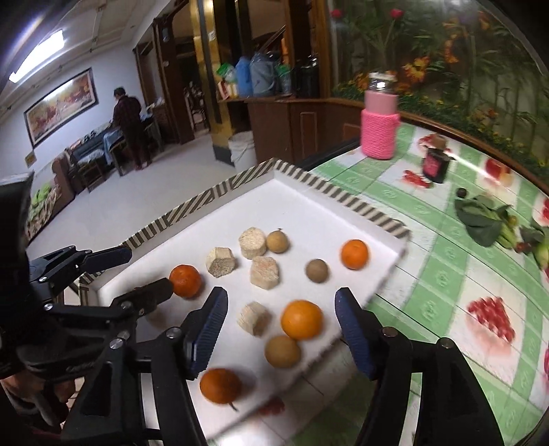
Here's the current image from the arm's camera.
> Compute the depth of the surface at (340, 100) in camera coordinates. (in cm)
109.2 cm
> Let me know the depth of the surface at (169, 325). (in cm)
17.1 cm
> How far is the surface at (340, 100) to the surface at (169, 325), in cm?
140.7 cm
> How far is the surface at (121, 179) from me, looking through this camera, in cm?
250.6 cm
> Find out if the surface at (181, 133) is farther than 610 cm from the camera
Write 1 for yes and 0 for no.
0
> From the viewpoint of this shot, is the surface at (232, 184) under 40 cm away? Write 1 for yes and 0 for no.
1
